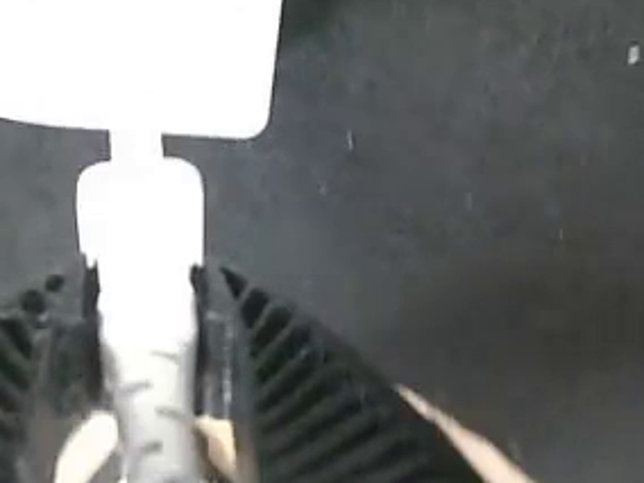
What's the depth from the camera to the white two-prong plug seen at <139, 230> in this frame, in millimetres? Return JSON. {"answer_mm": 128}
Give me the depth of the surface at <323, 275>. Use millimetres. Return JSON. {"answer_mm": 201}
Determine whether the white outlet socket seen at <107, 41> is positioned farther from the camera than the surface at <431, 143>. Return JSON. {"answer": false}
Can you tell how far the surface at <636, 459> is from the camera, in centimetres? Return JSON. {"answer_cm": 24}
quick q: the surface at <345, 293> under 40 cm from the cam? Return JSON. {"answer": true}
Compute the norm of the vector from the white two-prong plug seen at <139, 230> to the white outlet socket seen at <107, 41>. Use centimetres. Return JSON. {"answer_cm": 3}
